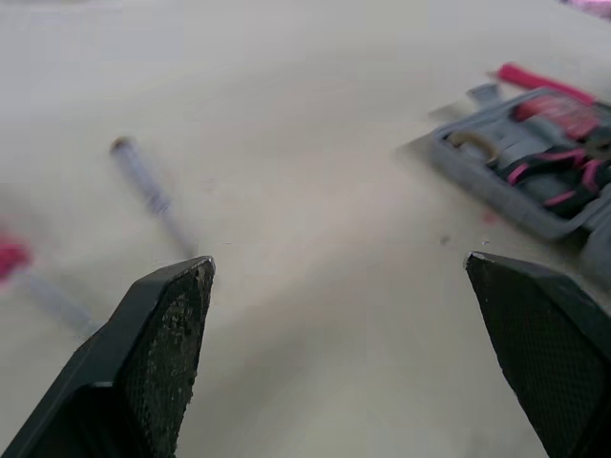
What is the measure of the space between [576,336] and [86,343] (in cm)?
8.2

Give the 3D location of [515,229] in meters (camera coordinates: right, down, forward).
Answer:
(0.139, 0.000, 0.252)

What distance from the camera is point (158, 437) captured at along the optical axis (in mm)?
65

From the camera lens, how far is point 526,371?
0.255ft

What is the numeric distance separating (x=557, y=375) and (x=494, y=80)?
453 mm

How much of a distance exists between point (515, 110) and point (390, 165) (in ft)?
0.503

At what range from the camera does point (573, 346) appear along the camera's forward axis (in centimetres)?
6.3

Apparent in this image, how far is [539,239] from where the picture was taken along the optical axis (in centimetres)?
24.5

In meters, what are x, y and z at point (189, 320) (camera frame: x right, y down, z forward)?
(-0.027, 0.020, 0.084)

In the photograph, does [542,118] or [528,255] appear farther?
[542,118]

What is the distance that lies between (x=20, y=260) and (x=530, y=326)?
0.721 feet

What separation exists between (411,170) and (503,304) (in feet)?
0.699

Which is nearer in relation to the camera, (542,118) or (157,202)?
(157,202)

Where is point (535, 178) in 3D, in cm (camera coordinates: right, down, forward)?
(16.2, -3.6, 26.8)

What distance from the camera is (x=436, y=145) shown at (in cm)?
28.6

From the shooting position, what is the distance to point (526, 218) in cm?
24.7

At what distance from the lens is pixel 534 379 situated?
0.246 ft

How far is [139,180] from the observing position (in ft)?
0.783

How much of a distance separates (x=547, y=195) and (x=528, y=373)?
8.65 inches

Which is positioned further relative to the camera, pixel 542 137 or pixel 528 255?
pixel 542 137

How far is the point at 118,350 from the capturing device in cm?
5.9
